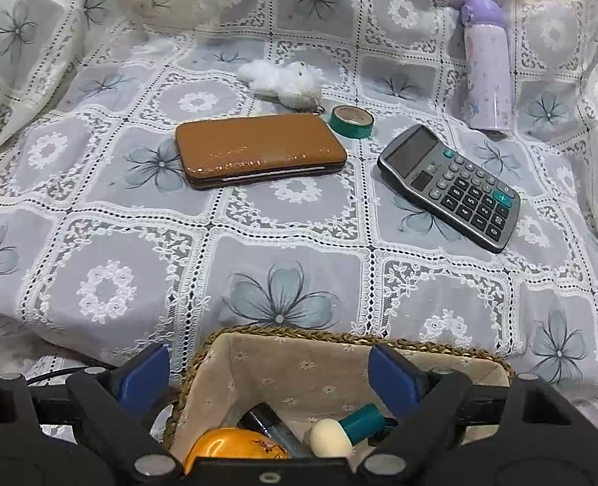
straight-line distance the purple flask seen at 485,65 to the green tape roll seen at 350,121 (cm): 22.0
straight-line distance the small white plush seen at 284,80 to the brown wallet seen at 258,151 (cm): 12.7
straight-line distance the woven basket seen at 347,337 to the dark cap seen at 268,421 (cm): 8.6
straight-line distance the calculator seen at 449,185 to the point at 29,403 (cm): 36.0
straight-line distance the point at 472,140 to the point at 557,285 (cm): 22.5
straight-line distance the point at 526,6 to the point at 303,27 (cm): 33.1
